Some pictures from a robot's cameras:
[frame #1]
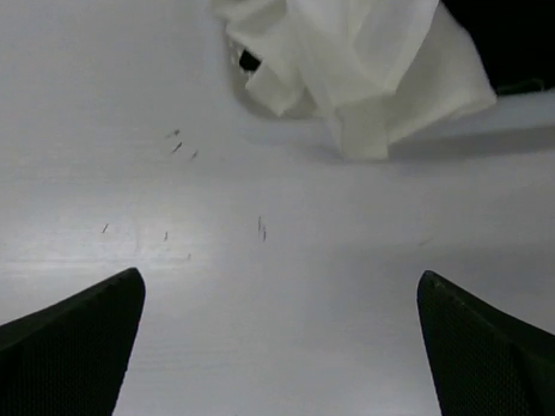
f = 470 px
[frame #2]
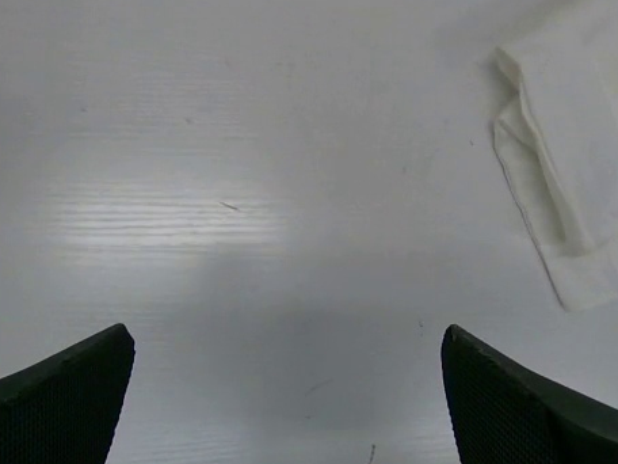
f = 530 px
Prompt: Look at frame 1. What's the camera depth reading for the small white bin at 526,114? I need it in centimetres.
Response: 23.8cm

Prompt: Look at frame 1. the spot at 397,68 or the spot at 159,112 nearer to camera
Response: the spot at 397,68

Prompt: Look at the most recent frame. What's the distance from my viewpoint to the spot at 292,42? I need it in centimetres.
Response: 34.4cm

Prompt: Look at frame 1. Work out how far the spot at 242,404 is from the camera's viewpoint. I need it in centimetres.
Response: 34.1cm

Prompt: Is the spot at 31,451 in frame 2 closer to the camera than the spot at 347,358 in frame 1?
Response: yep

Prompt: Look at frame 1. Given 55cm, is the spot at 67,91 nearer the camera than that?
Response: yep

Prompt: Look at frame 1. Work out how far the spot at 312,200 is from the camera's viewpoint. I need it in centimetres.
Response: 34.7cm

